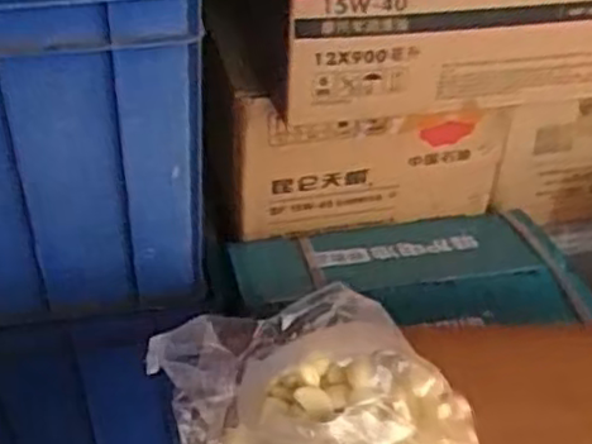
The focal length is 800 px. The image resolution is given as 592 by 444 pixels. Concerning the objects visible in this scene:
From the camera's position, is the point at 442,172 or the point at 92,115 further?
the point at 442,172

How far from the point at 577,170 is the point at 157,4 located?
21.18 inches

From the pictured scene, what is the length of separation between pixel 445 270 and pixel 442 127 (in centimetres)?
14.1

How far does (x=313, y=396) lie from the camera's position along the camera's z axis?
0.480 metres

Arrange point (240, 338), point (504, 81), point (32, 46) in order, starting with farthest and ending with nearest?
point (504, 81)
point (32, 46)
point (240, 338)

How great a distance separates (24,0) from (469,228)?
1.623ft

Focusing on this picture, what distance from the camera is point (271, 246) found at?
2.749 ft

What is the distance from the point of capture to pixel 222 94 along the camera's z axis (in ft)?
2.265

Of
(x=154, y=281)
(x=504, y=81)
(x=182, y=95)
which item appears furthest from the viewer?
(x=154, y=281)

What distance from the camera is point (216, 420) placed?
449mm

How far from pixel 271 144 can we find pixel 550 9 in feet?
0.839

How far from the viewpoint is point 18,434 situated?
78.7cm

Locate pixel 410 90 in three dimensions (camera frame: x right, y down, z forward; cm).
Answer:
(9.3, -10.8, 69.0)

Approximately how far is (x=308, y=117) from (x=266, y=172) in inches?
4.02

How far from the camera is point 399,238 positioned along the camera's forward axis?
2.783 ft

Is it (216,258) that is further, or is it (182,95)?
(216,258)

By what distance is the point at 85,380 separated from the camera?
0.776 m

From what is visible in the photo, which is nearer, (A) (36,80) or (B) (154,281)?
(A) (36,80)

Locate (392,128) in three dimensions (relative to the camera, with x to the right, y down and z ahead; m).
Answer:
(0.090, -0.087, 0.780)

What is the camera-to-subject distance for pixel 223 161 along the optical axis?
0.758 m

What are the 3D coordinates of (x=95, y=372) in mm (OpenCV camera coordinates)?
(-199, 150, 773)

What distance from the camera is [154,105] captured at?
25.12 inches

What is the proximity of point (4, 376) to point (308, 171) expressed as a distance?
363mm
